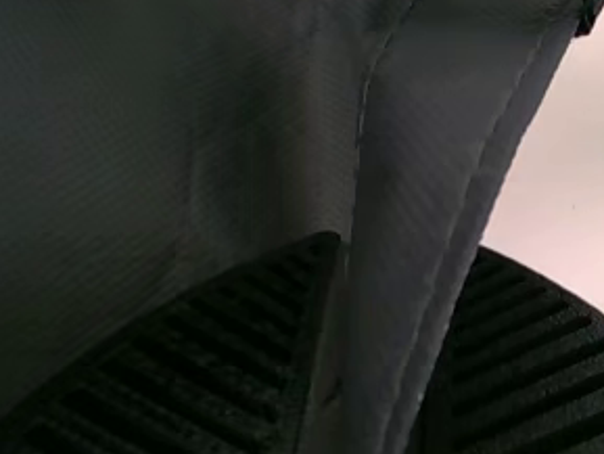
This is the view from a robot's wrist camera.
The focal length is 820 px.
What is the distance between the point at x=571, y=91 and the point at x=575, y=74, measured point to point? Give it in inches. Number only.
0.4

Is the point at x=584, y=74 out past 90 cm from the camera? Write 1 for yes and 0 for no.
0

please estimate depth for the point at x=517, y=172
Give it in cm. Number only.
41.3

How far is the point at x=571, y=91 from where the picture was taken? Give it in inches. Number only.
17.4

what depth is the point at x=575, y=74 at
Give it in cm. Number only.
44.3

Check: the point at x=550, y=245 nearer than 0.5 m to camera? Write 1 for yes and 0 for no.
1

